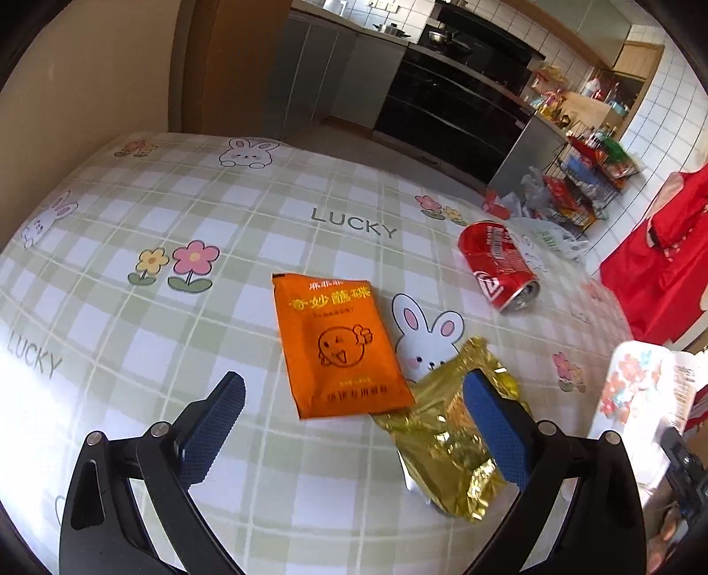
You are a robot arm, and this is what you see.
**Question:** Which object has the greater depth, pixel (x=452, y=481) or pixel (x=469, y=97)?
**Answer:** pixel (x=469, y=97)

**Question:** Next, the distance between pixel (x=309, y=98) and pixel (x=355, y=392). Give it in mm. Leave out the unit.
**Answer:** 1501

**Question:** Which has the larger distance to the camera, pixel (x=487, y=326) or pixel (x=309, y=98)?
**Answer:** pixel (x=309, y=98)

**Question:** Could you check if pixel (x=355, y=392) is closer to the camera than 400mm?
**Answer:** Yes.

